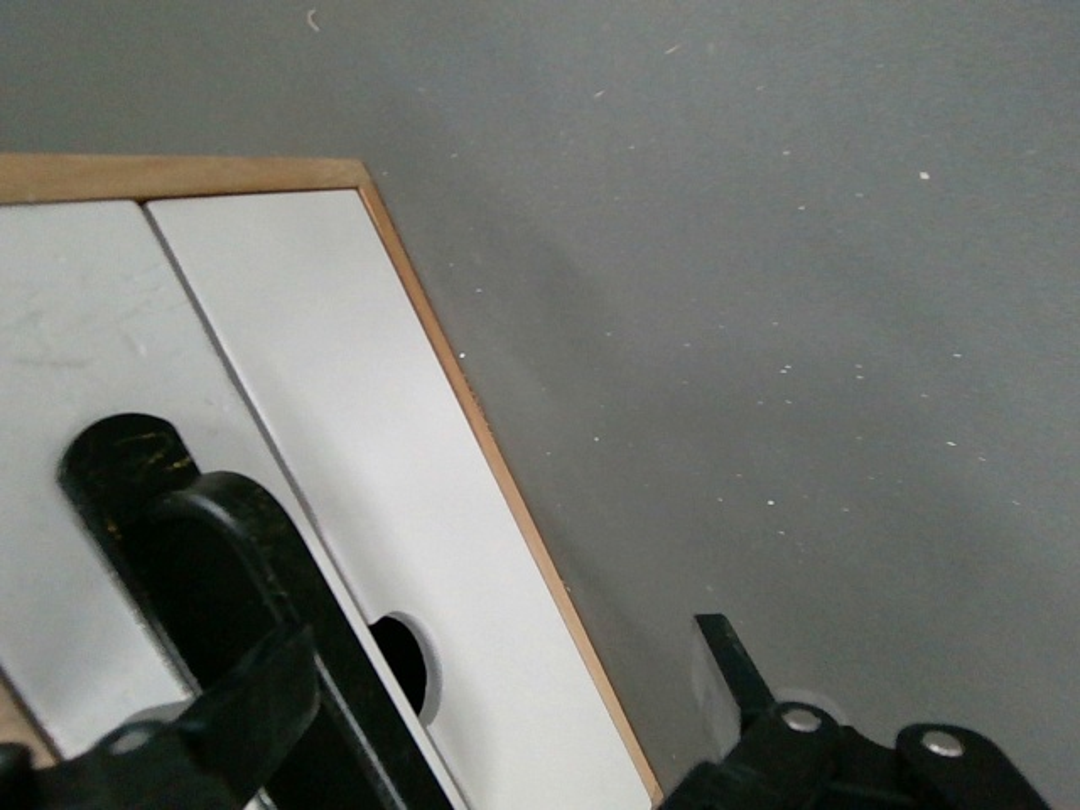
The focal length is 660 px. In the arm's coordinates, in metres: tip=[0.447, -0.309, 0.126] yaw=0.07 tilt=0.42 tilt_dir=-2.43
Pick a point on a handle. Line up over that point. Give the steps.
Handle: pixel (203, 557)
Going straight down, the gripper lands at: (626, 457)
Offset right in the picture ~ -0.060 m
Offset up in the picture ~ 0.035 m (as if seen from straight overhead; perspective puts the point's pixel below the landing spot)
Picture right, in the arm's axes = (cos(yaw), sin(yaw)) = (cos(0.07), sin(0.07)) = (0.998, 0.070)
Picture up, in the arm's axes = (-sin(yaw), cos(yaw)) = (-0.070, 0.998)
Move = offset right * picture right + offset up * picture up = -0.060 * (0.998, 0.070) + 0.035 * (-0.070, 0.998) = (-0.062, 0.031) m
Target = tip + move = (0.447, -0.309) + (-0.062, 0.031) = (0.385, -0.278) m
Length of the move = sqrt((-0.062)**2 + 0.031**2) = 0.069 m
Already lined up (within 0.02 m)? 0.069 >= 0.02, so no
